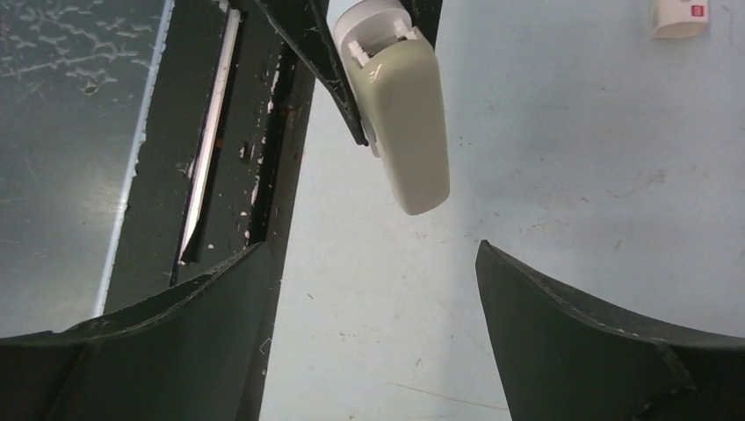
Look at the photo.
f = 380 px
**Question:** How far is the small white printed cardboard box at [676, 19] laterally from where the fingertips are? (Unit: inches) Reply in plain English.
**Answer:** The left/right gap between the gripper fingers and the small white printed cardboard box at [676, 19] measures 8 inches to the right.

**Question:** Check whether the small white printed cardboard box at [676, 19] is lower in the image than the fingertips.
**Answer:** No.

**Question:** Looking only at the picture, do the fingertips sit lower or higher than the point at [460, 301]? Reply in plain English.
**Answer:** In the picture, the fingertips appear higher than the point at [460, 301].

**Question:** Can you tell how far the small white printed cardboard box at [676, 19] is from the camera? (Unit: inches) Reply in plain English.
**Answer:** The small white printed cardboard box at [676, 19] has a depth from the camera of 10 inches.

